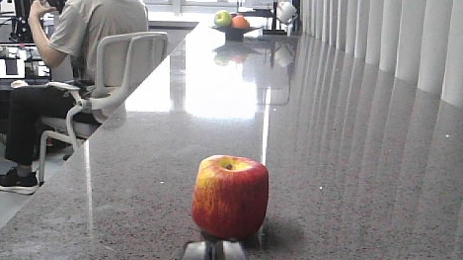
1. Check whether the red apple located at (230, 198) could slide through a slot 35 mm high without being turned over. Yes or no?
no
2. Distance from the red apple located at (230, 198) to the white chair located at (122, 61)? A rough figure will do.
1969 mm
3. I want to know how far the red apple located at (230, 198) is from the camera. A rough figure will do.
392 mm
